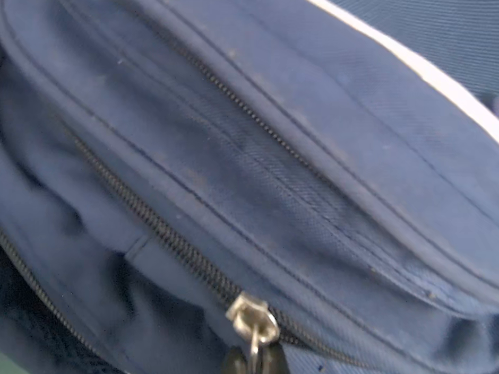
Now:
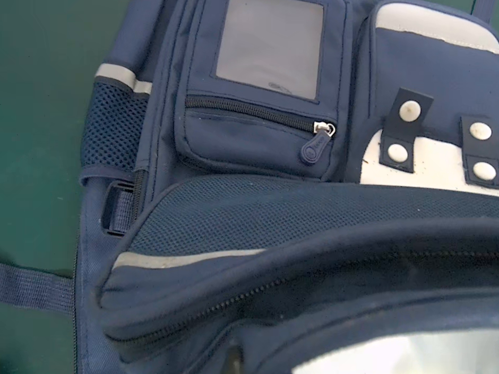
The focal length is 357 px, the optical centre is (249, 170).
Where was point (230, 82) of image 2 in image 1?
out of view
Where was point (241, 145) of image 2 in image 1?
out of view
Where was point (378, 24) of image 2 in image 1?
out of view
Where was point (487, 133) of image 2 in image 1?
moved
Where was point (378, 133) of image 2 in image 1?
moved
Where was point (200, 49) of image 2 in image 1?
out of view
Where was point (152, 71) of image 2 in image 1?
out of view
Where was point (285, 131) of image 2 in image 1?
out of view
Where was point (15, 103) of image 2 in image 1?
out of view
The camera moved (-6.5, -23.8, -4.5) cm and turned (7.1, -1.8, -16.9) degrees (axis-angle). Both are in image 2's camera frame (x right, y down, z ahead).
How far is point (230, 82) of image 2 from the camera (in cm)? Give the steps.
Match in image 1: out of view, so can't triangulate
Estimated depth ~ 24.9 cm
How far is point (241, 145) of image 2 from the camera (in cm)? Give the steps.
Match in image 1: out of view, so can't triangulate
Estimated depth ~ 23.9 cm
